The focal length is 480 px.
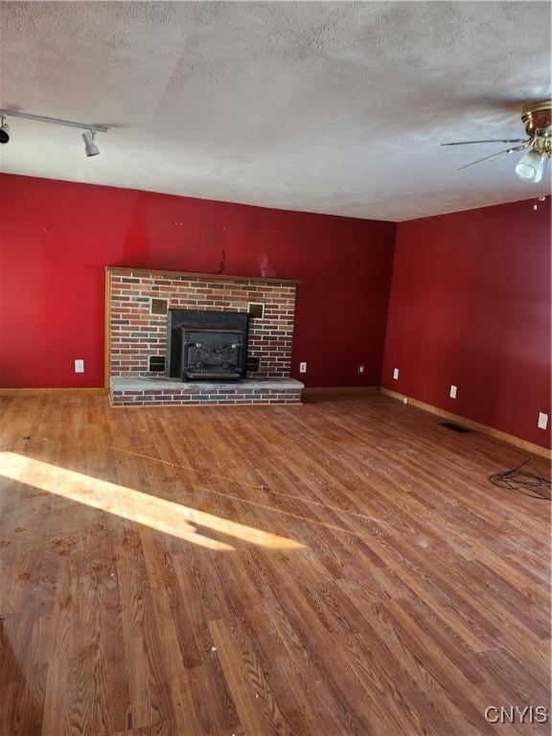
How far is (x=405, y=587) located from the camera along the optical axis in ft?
7.09

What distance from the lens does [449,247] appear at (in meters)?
5.26

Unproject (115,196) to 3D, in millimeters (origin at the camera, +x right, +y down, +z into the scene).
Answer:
(-1682, -1792, 5004)

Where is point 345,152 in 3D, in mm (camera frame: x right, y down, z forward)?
(468, -1448, 3215)

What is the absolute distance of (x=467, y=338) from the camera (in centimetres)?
500

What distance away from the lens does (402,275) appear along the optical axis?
6070 millimetres

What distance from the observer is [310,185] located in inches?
169

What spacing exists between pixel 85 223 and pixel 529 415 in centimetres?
469

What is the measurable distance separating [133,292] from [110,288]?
9.2 inches

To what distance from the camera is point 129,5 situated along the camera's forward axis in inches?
64.6

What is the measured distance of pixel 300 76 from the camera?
6.87 ft

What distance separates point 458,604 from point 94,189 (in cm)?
483

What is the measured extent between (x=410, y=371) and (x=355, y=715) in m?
4.69

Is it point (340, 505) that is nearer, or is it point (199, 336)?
point (340, 505)

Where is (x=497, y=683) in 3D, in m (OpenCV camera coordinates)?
(0.77, 1.10, 1.66)

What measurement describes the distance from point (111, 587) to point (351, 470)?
1971 mm

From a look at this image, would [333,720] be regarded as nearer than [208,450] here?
Yes

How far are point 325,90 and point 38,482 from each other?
2.74 m

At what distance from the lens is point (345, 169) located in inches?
143

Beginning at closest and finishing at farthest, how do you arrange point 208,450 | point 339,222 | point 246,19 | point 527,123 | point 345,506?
point 246,19 → point 527,123 → point 345,506 → point 208,450 → point 339,222

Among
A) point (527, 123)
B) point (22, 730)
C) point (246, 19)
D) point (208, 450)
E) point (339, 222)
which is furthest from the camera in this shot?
point (339, 222)

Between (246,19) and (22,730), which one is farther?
(246,19)

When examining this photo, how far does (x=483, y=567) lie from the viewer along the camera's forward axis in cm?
236
